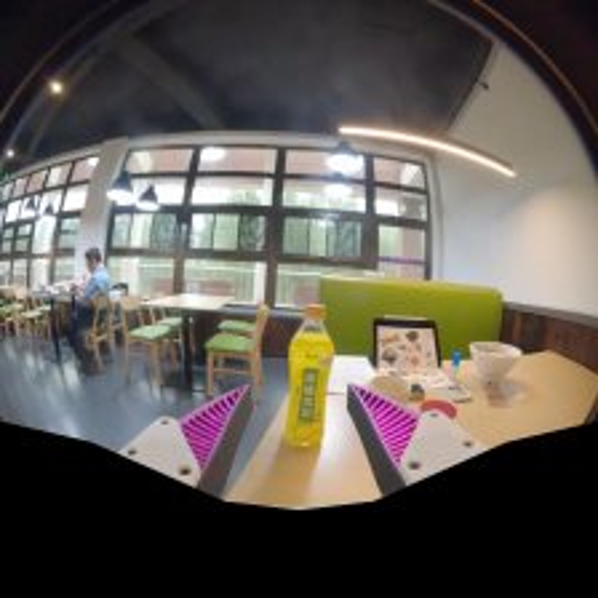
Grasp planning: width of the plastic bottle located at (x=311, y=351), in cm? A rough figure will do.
roughly 5 centimetres
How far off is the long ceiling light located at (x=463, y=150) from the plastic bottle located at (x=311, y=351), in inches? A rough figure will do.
approx 56 inches
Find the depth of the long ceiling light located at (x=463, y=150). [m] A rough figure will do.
The depth is 0.86 metres.
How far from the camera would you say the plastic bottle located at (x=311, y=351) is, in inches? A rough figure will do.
It's about 12 inches away.
